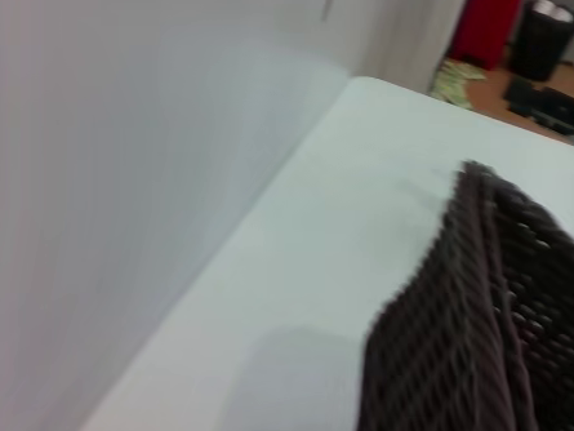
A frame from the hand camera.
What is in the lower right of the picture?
a dark, textured, fabric-like object
What distance is the black bin at pixel 548,35 from the camera at? Answer in a sentence.
The black bin at pixel 548,35 lies at roughly 284.8 cm from the camera.
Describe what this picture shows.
A blurry view of a dark textured object over a white surface beside a pale wall, with a reddish-brown floor, something red and some dark items in the background.
